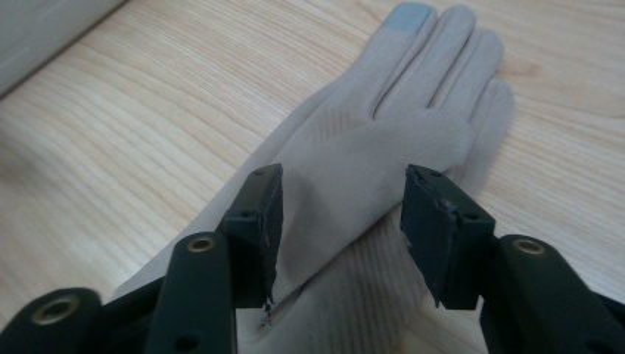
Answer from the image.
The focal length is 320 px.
Query: Tell me the distance from the camera to the beige glove located at [383, 148]. (Use "skip" if it's out of view.)
Result: About 11 centimetres.
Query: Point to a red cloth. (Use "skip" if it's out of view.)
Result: skip
Query: Let me know how far beyond the spot at pixel [478, 160] the spot at pixel [190, 19] sits along the viewing direction.
Result: About 8 centimetres.
